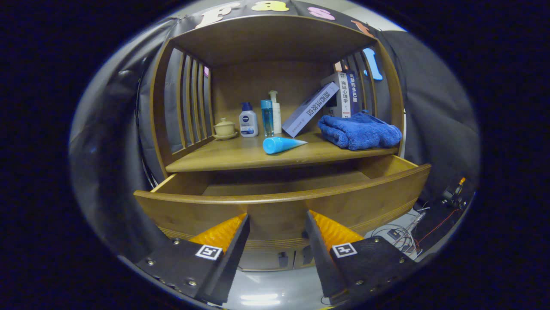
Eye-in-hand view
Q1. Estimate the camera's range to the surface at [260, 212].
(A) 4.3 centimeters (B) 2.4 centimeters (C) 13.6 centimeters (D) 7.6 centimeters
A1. (C) 13.6 centimeters

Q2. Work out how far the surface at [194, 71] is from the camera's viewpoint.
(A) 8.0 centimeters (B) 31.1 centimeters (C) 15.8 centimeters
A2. (B) 31.1 centimeters

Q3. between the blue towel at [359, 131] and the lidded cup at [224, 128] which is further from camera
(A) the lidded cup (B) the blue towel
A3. (A) the lidded cup

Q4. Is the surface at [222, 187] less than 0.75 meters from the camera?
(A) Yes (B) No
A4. (A) Yes

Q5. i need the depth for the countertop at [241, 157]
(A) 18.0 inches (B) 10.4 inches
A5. (B) 10.4 inches

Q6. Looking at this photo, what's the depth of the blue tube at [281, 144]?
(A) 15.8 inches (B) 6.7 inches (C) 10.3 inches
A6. (C) 10.3 inches

